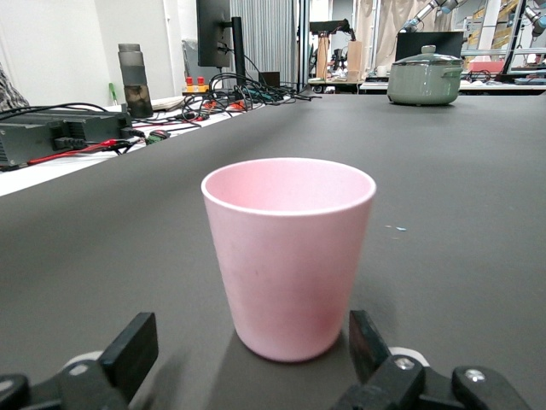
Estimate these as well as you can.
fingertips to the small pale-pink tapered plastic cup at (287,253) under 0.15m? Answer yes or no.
Yes.
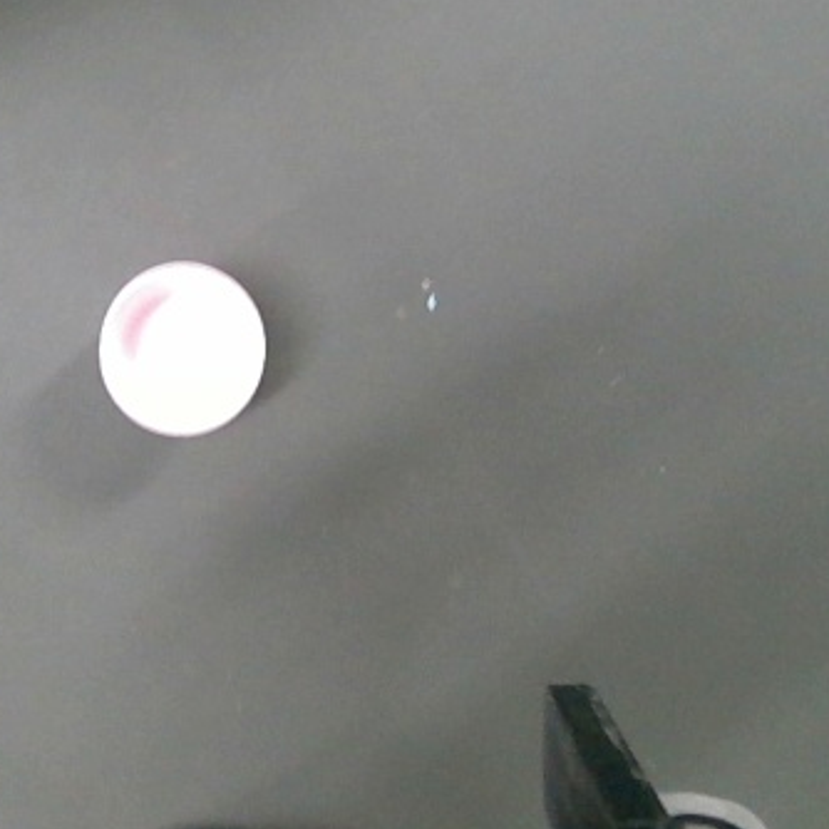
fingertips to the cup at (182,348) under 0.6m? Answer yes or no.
Yes.
